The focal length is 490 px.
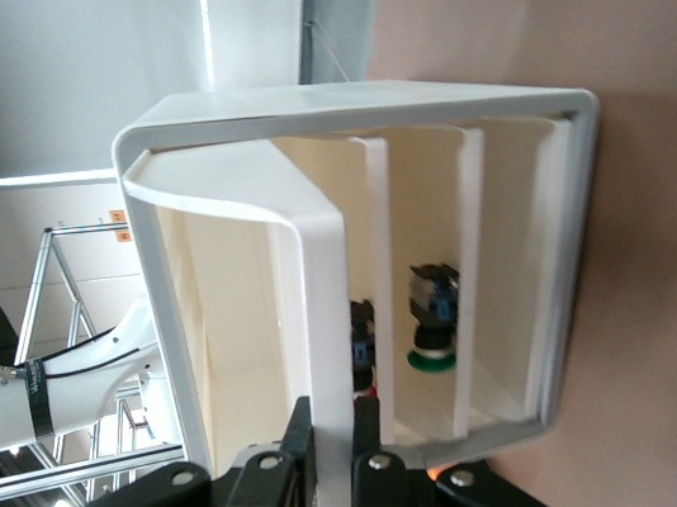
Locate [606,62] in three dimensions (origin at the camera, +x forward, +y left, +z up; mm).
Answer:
(307, -174, 124)

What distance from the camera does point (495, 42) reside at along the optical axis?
16.69 inches

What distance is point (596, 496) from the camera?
1.198 feet

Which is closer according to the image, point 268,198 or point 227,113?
point 268,198

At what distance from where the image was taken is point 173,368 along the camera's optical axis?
0.280 meters

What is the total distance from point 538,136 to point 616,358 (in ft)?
0.539

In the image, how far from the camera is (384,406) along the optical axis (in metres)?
0.346

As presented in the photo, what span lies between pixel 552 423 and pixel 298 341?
242mm

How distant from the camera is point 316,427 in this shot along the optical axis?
14.0 cm

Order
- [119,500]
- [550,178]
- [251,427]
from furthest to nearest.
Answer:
[251,427] > [550,178] > [119,500]

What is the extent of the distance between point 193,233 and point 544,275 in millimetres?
266

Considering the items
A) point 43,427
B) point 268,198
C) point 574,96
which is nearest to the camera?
point 268,198

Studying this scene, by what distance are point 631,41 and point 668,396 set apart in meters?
0.220

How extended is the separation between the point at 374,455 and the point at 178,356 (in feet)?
0.611

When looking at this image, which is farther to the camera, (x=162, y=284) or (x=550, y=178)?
(x=550, y=178)

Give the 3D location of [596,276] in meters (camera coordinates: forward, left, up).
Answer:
(0.339, -0.184, -0.017)

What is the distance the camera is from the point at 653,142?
0.921 feet

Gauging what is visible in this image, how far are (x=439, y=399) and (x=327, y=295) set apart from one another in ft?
0.982

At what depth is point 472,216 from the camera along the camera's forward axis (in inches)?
12.70

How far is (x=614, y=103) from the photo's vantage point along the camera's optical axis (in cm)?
30.5

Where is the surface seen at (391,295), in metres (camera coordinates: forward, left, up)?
(0.315, -0.034, -0.027)

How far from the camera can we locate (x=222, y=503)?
110 mm
